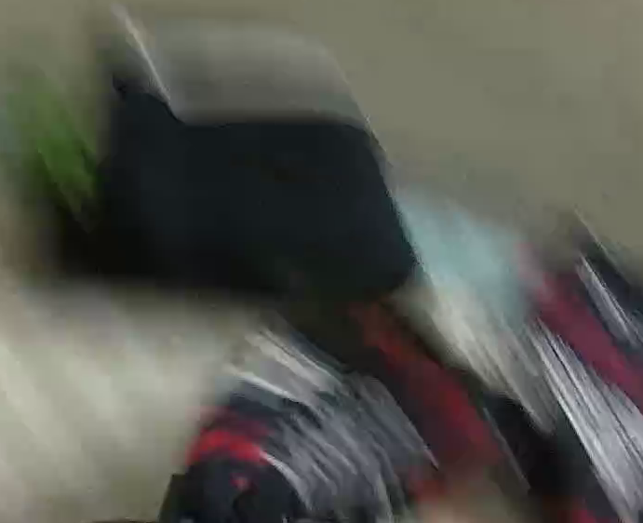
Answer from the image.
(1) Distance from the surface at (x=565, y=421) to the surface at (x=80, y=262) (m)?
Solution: 0.215 m.
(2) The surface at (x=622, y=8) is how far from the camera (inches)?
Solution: 18.4 in.
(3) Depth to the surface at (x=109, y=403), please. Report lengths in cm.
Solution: 22.4 cm.
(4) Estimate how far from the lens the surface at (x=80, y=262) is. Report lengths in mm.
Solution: 284 mm.
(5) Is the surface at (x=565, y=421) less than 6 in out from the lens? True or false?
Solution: False.
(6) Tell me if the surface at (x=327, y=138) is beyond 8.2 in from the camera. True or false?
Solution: True.
